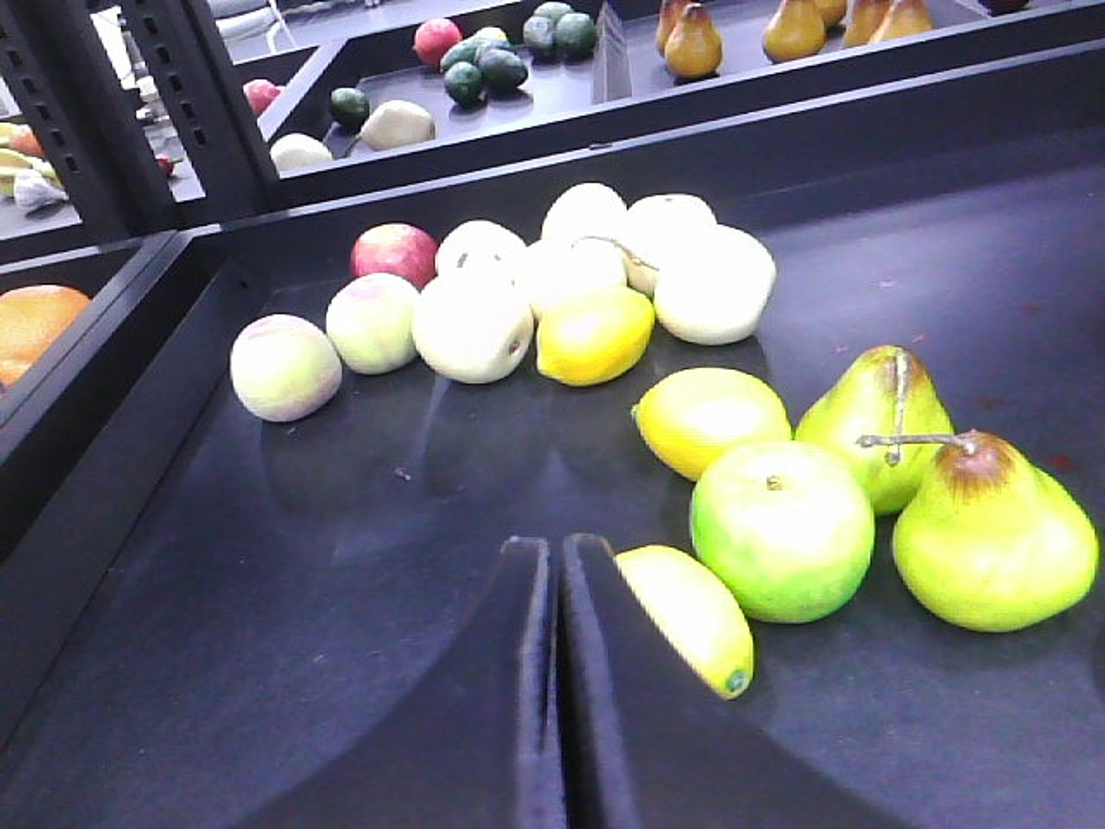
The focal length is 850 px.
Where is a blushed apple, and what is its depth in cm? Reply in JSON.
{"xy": [285, 363], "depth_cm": 60.5}
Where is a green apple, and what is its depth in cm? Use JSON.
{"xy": [781, 510], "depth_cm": 36.5}
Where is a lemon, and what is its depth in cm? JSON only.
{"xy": [688, 603], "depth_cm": 35.5}
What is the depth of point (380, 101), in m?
1.377
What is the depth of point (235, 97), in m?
0.823
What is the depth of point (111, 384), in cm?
64.4
